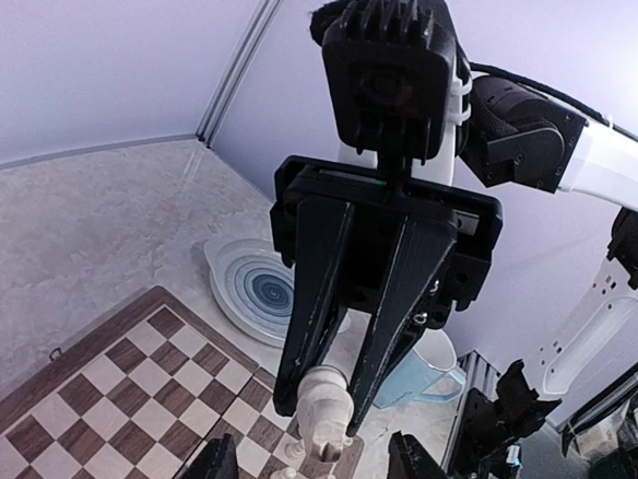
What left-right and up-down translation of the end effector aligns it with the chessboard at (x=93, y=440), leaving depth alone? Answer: 17cm to the left; 15cm down
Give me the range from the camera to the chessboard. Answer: 25cm
